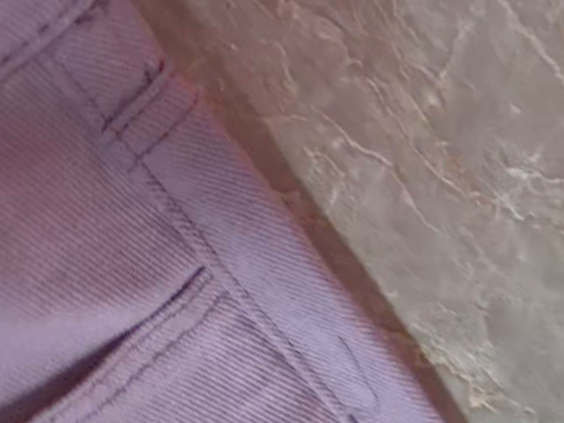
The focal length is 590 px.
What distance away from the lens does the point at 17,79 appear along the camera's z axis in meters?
0.12

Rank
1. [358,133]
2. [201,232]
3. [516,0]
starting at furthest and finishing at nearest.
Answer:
[516,0] > [358,133] > [201,232]

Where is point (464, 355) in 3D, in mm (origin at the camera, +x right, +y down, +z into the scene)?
(51, 39, 196)

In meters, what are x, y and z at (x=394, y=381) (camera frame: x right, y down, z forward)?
(0.029, 0.045, 0.183)

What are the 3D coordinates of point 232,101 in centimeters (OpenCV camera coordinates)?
(-1.4, -2.6, 15.1)

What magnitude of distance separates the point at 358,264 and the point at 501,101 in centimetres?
6.5

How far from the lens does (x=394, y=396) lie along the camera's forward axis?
0.18 m

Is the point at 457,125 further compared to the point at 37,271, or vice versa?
the point at 457,125

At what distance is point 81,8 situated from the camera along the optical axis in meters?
0.13

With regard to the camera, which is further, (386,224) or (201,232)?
(386,224)

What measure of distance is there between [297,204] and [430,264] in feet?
0.15

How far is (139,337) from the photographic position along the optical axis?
0.471 ft

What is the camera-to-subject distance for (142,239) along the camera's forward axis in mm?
142

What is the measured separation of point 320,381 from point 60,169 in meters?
0.09

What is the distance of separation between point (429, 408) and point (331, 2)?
112mm

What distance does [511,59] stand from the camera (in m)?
0.19

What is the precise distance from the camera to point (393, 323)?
0.597ft

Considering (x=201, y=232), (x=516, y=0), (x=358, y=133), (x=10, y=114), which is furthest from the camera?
(x=516, y=0)

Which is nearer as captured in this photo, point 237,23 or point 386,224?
point 237,23

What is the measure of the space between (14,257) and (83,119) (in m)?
0.04

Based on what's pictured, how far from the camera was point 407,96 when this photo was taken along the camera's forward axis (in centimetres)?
17.8

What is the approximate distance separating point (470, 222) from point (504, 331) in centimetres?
3.5

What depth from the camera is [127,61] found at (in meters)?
0.14
